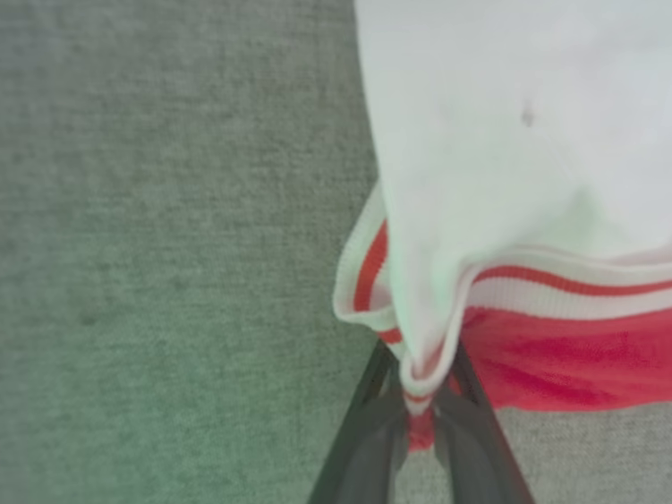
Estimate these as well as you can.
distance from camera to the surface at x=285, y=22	7 cm
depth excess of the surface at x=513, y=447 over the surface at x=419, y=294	2 cm
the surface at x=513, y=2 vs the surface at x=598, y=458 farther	The surface at x=598, y=458
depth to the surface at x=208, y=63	7 cm
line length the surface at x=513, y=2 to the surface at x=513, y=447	9 cm
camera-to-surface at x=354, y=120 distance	8 cm
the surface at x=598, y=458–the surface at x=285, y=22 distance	12 cm
